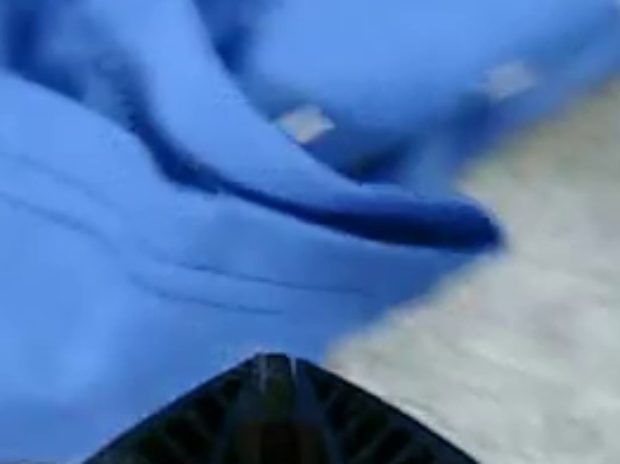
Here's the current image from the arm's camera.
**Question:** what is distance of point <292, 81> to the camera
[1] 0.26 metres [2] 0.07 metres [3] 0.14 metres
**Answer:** [3]

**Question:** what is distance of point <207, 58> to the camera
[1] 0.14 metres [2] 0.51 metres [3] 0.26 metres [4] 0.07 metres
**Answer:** [1]

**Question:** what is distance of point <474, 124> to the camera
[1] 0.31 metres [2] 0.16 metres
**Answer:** [2]

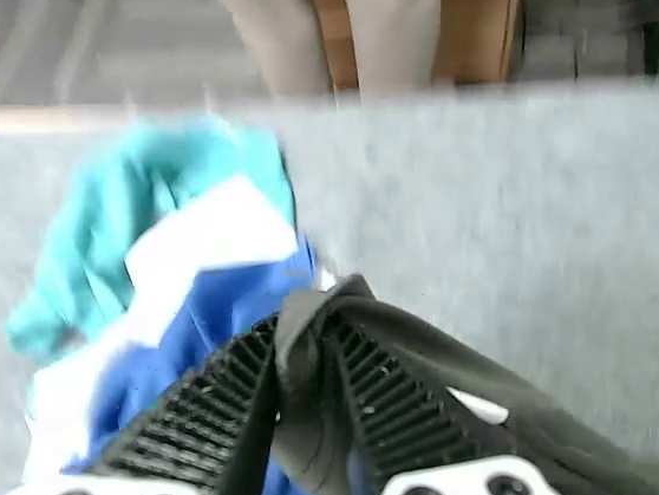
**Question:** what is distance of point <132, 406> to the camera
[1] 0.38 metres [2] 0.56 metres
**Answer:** [1]

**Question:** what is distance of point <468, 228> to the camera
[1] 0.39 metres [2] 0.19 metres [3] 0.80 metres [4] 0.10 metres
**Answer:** [1]

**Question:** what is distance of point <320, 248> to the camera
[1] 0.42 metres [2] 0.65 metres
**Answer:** [1]

